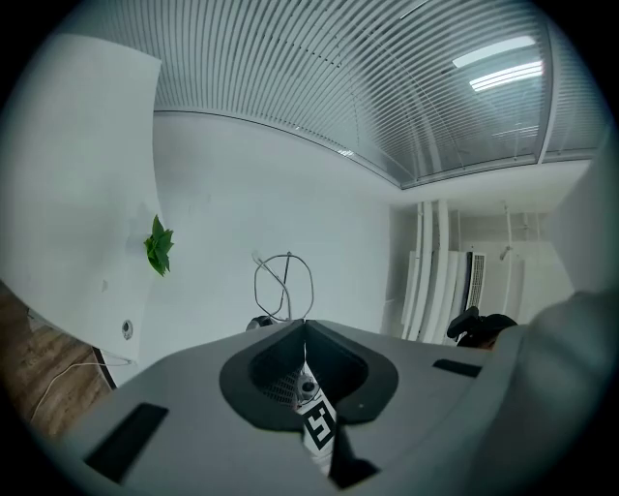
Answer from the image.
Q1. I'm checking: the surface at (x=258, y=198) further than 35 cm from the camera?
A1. yes

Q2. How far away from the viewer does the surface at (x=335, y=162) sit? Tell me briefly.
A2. Around 78.4 cm.

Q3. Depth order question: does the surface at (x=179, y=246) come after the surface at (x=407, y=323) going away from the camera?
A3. no

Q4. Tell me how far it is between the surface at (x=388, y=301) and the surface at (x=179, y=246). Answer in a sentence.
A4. That's roughly 183.4 cm.

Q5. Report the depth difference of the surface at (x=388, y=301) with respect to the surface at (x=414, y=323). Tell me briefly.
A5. Close to 24.1 cm.

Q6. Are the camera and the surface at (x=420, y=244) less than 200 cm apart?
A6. yes

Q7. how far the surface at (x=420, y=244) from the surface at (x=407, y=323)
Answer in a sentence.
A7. I'd say 80.8 cm.

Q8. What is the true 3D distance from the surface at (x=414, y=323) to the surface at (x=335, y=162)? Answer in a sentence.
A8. That's roughly 160.4 cm.

